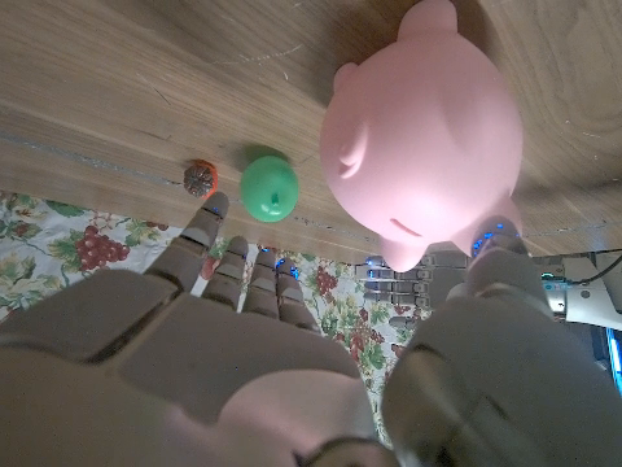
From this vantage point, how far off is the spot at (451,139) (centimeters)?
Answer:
14.4 centimeters
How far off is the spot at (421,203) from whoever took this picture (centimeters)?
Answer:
15.8 centimeters
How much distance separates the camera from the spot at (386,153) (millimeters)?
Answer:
150 millimeters
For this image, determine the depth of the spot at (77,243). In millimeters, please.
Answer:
558 millimeters
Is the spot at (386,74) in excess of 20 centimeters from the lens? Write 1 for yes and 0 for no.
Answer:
0
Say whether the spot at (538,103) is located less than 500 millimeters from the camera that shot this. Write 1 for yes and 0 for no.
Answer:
1
